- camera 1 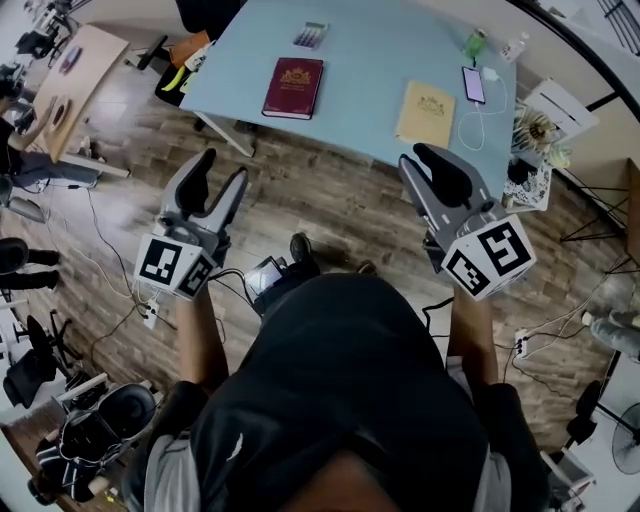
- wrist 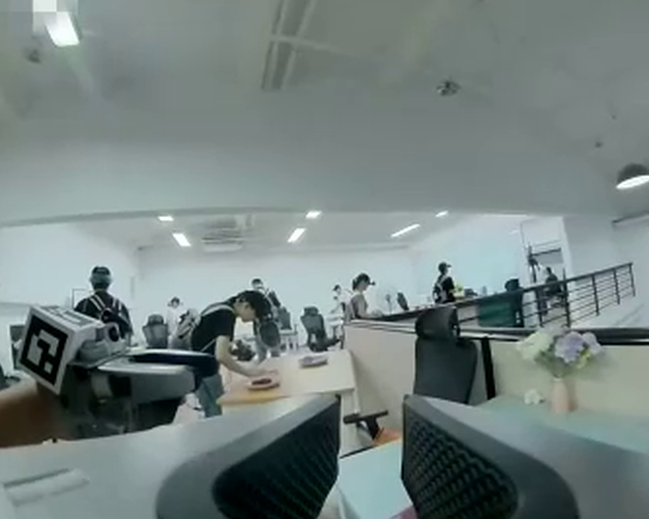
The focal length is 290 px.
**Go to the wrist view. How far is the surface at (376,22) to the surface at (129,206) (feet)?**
8.8 feet

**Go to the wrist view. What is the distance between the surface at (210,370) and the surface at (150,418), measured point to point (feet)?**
0.3 feet

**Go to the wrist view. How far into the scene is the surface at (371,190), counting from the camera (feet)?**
9.7 feet

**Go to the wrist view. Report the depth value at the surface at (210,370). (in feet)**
1.1 feet

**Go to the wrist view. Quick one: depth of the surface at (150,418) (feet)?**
0.8 feet

